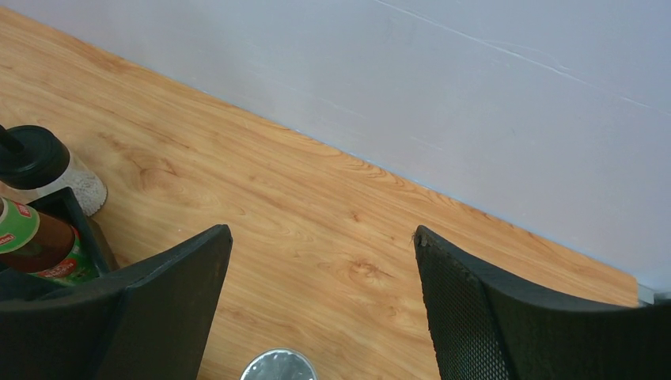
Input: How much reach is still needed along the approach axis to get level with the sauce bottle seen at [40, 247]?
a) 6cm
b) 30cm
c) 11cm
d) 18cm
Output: a)
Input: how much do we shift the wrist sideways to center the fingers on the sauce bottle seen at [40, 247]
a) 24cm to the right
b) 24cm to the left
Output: b)
